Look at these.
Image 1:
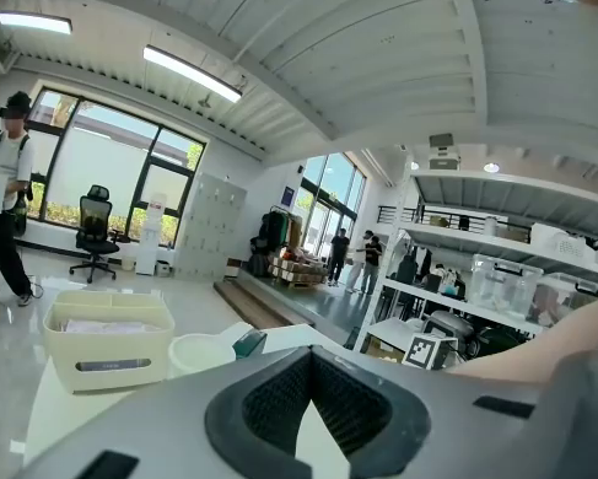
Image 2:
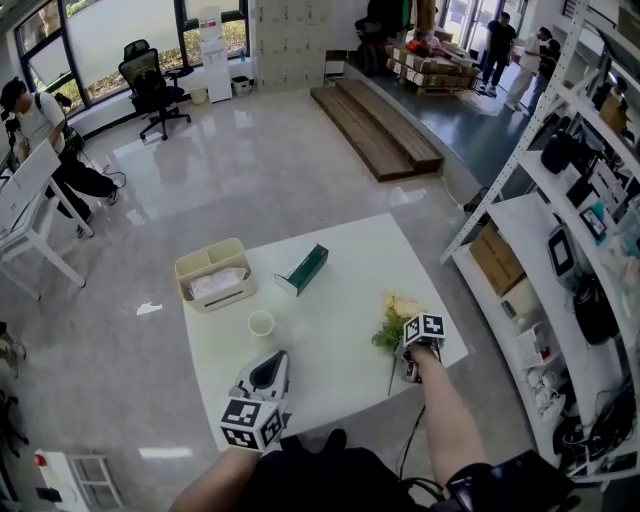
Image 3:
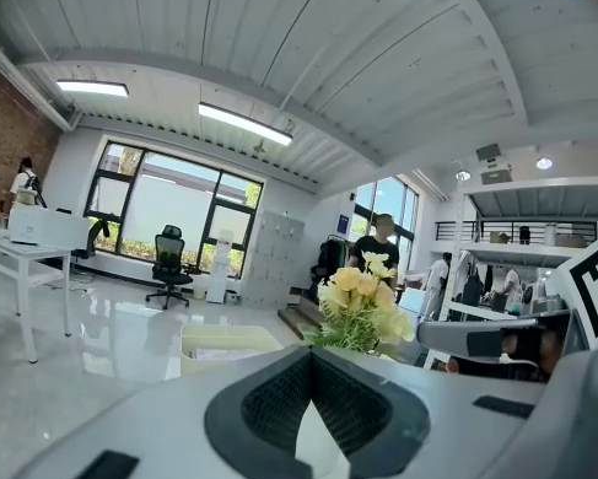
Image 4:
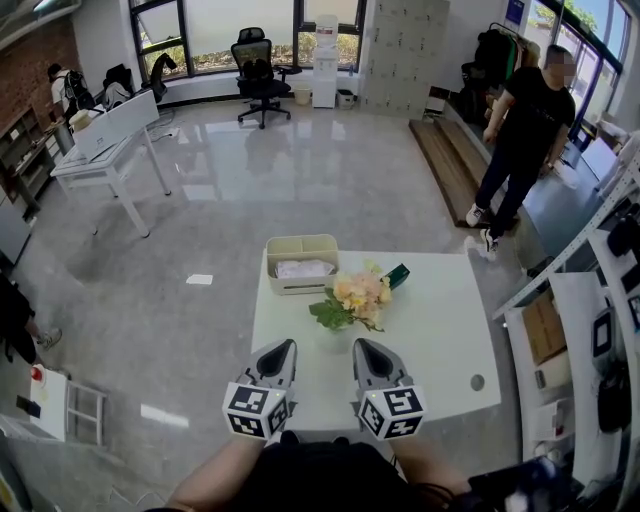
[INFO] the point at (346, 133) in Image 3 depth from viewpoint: 2.28 metres
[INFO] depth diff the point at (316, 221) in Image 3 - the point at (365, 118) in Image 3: 2.31 metres
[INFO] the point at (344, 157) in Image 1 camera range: 5.98 metres
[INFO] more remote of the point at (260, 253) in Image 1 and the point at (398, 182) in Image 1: the point at (398, 182) in Image 1
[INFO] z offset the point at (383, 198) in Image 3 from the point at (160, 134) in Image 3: 2.68 metres
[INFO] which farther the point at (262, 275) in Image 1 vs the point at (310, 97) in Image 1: the point at (262, 275) in Image 1
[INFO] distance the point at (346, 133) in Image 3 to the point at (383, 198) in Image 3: 3.75 metres
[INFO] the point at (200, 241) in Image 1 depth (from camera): 2.93 metres
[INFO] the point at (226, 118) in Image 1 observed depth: 2.90 metres
